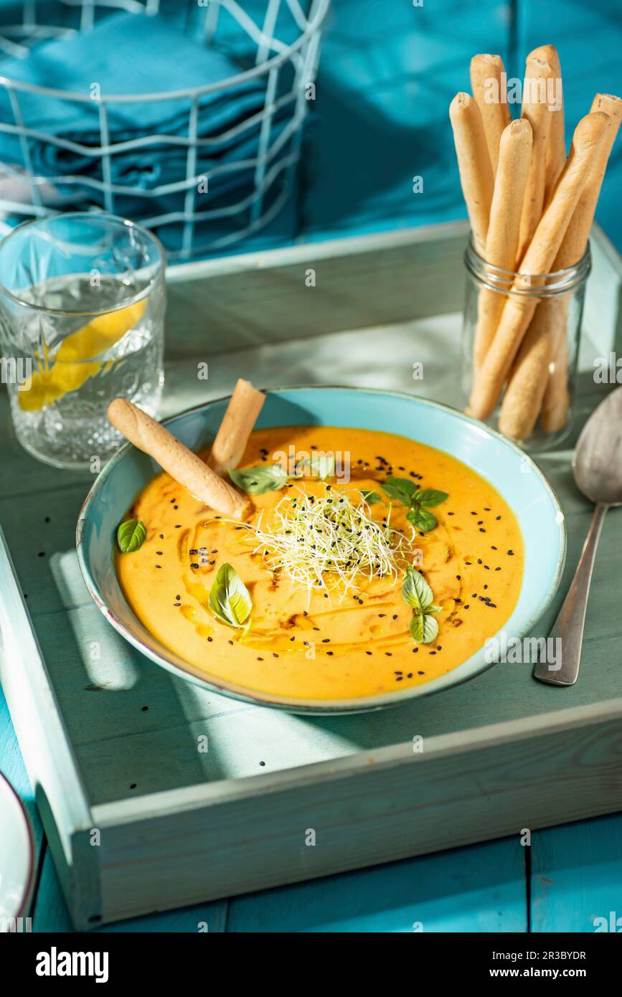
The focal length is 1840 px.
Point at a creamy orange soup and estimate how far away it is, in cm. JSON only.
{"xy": [326, 615], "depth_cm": 82.8}
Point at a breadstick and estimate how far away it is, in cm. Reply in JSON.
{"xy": [537, 265], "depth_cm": 90.4}
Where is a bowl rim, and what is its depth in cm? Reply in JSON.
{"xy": [311, 703], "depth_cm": 77.9}
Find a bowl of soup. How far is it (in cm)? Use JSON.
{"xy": [328, 550], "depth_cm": 83.8}
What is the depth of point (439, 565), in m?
0.851
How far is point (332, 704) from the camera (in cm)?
77.8
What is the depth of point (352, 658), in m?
0.810
